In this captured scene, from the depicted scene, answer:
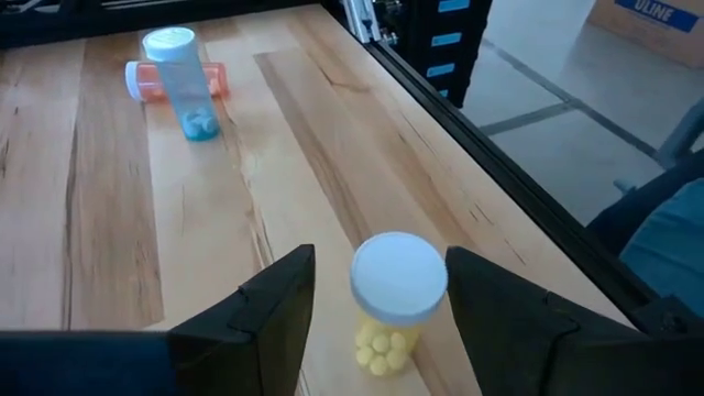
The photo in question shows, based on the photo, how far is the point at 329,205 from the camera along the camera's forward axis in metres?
0.19

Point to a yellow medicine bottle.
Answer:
(398, 288)

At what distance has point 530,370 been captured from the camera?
6.5 centimetres

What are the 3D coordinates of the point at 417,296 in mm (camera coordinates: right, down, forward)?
(16, 25, 92)

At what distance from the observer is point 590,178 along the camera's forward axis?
54.07 inches

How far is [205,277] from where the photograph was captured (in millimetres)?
162

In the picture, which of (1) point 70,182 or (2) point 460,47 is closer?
(1) point 70,182

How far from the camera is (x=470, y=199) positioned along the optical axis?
197 millimetres

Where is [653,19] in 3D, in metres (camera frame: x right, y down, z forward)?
(1.778, -1.079, 2.096)

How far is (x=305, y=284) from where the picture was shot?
0.09 meters

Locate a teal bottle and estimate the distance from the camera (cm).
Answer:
(176, 77), 19.5 cm

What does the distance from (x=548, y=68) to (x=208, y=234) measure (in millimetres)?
2251

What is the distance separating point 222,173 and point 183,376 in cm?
18.5

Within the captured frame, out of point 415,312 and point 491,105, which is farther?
point 491,105

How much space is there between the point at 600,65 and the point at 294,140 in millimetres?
2398

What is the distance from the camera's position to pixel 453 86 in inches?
20.69

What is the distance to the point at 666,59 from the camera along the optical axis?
80.92 inches

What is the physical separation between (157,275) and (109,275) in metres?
0.02

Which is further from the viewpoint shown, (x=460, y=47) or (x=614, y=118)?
(x=614, y=118)
